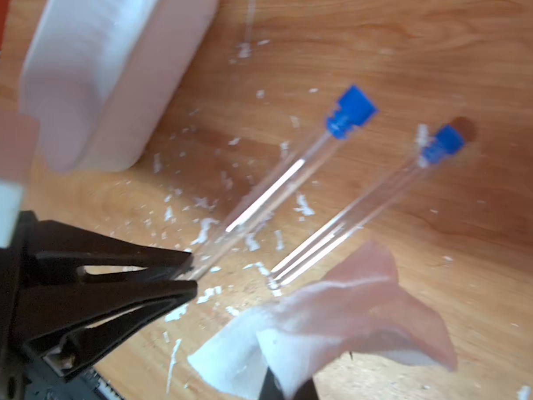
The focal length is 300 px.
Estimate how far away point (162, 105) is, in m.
0.299
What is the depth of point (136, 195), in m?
0.325
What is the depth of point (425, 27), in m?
0.197
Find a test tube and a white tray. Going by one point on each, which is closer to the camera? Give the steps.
Test tube: pixel (457, 133), depth ≈ 17.1 cm
White tray: pixel (129, 10), depth ≈ 34.8 cm
Compare the depths: 17.1 < 34.8
Closer: test tube
